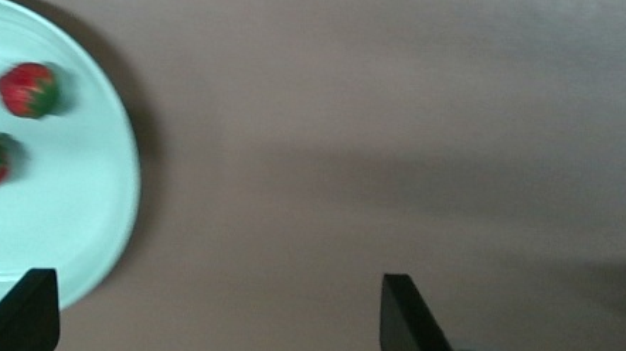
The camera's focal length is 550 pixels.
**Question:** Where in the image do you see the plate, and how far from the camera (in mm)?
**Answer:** [102, 218], 323 millimetres

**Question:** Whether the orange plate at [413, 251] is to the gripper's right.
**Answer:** I don't see any orange plate in this image.

